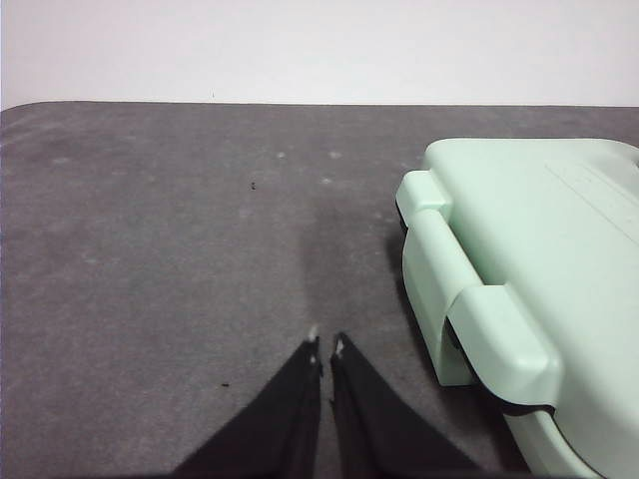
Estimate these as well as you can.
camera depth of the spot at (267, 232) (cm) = 38
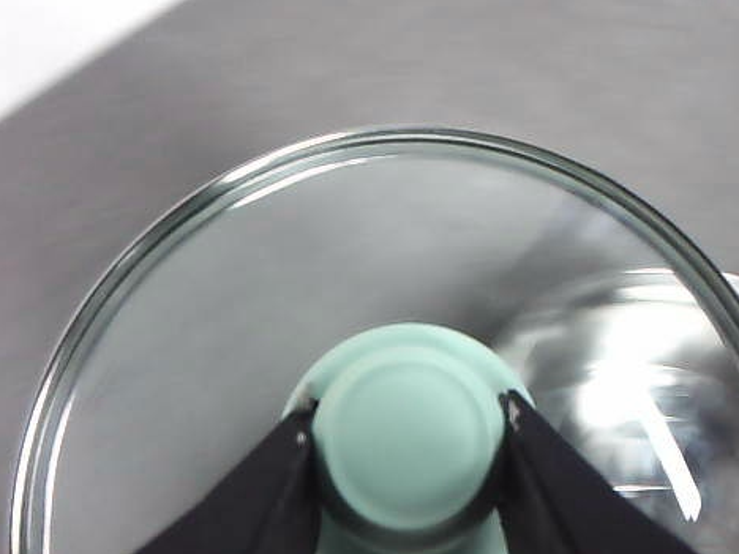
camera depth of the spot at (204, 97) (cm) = 52
